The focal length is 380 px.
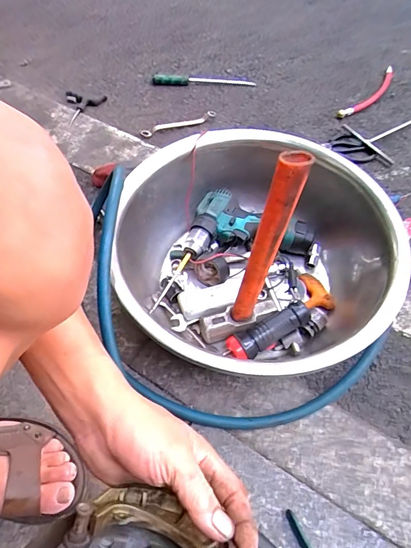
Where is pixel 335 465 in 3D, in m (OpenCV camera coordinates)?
(0.171, 0.252, 0.501)

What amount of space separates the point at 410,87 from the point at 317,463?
990mm

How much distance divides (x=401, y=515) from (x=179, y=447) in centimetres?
37.6

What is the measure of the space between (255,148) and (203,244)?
0.19 meters

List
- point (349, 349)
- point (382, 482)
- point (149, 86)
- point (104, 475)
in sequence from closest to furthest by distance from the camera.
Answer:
point (104, 475) → point (349, 349) → point (382, 482) → point (149, 86)

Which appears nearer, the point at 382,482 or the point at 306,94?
the point at 382,482

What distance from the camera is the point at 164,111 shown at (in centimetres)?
92.1

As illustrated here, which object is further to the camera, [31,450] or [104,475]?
[31,450]

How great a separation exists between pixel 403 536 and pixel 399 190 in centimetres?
61.2

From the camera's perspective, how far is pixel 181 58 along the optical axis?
103.2 cm

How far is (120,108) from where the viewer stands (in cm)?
92.1

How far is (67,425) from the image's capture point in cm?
29.5

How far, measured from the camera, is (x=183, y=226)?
2.263 feet

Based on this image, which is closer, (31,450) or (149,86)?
(31,450)

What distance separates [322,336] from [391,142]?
53.4cm

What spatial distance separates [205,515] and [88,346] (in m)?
0.15

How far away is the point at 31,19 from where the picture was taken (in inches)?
46.06

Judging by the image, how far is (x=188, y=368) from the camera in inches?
22.07

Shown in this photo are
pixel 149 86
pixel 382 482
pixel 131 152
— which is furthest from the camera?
pixel 149 86

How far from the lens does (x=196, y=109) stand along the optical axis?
92.7 cm

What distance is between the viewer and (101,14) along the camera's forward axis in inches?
46.59

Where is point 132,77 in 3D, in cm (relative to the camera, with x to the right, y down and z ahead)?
(-19.4, -52.1, 101.2)

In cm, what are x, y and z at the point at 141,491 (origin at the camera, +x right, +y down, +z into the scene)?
(-5.0, 17.3, 30.3)
